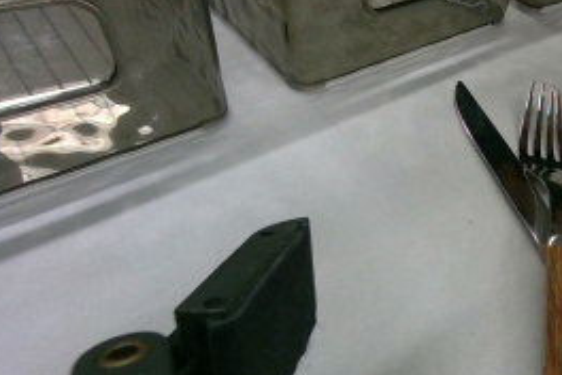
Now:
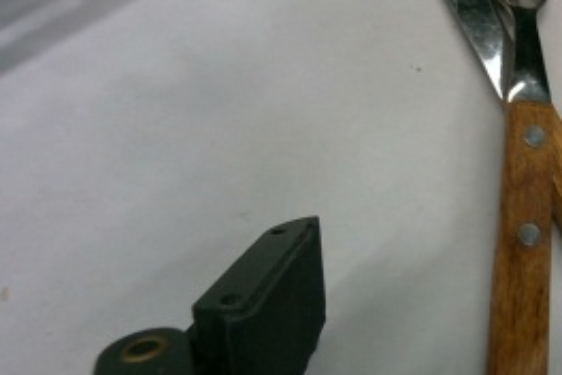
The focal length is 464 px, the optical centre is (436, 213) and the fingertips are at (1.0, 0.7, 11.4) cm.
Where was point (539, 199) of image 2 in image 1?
out of view
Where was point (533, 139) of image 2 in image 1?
out of view
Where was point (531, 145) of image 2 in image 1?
out of view
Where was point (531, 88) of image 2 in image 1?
out of view
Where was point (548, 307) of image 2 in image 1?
out of view
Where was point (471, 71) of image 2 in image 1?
[514, 226]
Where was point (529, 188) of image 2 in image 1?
out of view
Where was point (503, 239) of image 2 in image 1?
[551, 357]
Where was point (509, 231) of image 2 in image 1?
[556, 349]
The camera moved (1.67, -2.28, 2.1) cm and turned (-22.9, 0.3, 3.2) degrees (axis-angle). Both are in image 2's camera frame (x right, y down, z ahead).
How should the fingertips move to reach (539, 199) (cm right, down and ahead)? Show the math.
In image 1: out of view, so can't triangulate
Depth by eye: about 12.4 cm
Right of the camera = (x - centre x) * depth / focal length = (539 - 436) * 12.4 / 464 = 2.8 cm
Down from the camera = (y - centre y) * depth / focal length = (199 - 213) * 12.4 / 464 = -0.4 cm
Offset = (right, down, depth) - fingertips = (2.8, -0.4, 12.4) - (1.0, 0.7, 11.4) = (1.8, -1.1, 1.0) cm
Is that point where the fingertips would close? maybe
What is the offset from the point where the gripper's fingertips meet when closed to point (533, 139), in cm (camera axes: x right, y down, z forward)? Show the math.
In image 1: out of view, so can't triangulate
Depth by eye: about 12.7 cm
Right of the camera = (x - centre x) * depth / focal length = (533 - 436) * 12.7 / 464 = 2.7 cm
Down from the camera = (y - centre y) * depth / focal length = (139 - 213) * 12.7 / 464 = -2.0 cm
Offset = (right, down, depth) - fingertips = (2.7, -2.0, 12.7) - (1.0, 0.7, 11.4) = (1.7, -2.7, 1.3) cm
Is that point where the fingertips would close? no
